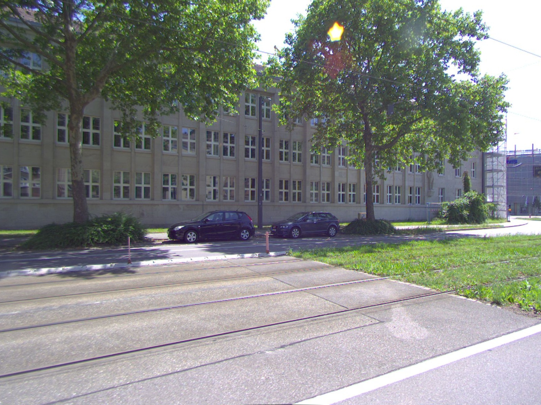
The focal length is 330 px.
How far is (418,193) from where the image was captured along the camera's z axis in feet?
126

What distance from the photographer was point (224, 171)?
27480 mm

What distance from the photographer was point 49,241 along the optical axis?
43.6 feet

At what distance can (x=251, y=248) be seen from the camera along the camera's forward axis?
12140mm

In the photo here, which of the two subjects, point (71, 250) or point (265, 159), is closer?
point (71, 250)

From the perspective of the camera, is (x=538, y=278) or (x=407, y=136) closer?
(x=538, y=278)

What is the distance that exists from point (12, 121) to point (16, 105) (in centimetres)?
99

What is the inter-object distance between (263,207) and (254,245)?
611 inches

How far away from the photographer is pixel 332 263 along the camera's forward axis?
8.67m

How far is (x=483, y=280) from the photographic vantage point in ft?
21.3

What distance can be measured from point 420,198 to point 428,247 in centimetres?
2946

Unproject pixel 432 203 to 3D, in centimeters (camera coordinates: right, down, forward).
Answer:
(1929, 11, 3888)

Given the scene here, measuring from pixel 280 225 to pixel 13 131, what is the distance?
17.6 meters

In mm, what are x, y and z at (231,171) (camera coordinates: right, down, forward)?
(-3239, -2458, 27742)

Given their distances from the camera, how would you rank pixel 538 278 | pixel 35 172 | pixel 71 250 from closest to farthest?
pixel 538 278 → pixel 71 250 → pixel 35 172

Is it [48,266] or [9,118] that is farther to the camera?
[9,118]

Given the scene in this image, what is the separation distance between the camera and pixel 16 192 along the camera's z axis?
2141cm

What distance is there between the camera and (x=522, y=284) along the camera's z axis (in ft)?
19.4

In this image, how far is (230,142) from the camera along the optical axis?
91.4 ft

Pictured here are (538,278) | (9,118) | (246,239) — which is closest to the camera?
(538,278)

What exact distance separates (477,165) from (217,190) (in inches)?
1417

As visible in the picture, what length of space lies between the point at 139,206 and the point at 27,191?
655 centimetres

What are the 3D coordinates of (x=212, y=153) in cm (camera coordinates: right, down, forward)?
(-469, -386, 2724)
